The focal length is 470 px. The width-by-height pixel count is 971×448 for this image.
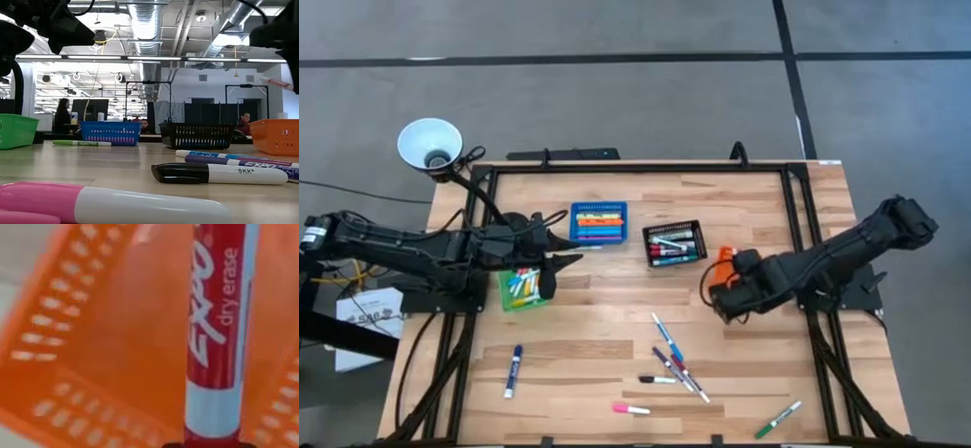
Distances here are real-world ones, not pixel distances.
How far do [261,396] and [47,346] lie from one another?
0.095 meters

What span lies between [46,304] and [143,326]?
0.171ft

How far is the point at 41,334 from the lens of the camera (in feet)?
0.582

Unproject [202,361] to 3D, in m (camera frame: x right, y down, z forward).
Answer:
(0.010, 0.005, 0.087)

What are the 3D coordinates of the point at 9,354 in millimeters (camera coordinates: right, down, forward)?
(-46, 6, 156)

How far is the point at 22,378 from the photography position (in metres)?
0.171

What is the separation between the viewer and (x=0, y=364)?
152 mm

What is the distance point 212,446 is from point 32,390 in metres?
0.100

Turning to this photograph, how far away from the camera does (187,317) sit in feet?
0.681

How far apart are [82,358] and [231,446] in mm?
125

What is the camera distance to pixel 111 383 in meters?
0.209

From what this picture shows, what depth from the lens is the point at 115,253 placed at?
8.09 inches

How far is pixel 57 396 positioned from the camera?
0.609 ft

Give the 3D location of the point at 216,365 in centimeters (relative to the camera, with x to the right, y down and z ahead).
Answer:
(1.2, 0.6, 8.7)

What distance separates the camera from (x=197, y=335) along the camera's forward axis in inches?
3.40

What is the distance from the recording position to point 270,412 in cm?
20.0
